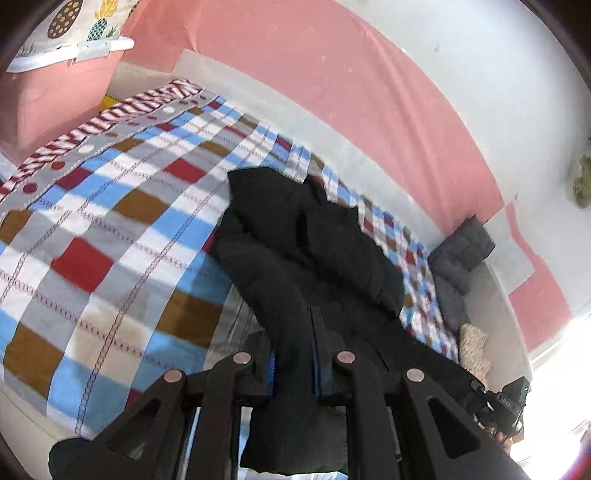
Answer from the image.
depth check: pixel (101, 187) vs pixel (214, 186), which is farther
[1] pixel (101, 187)
[2] pixel (214, 186)
=> 2
Is pixel (372, 250) nearer than 1.2 m to the camera or not?
[1] Yes
[2] No
=> 1
What distance separates pixel (395, 278) from pixel (214, 186)?
[1] 0.51 m
[2] 1.70 m
[3] 0.93 m
=> 1
What depth does the camera see pixel (395, 278) at?
[1] 0.58 m
[2] 0.99 m
=> 1
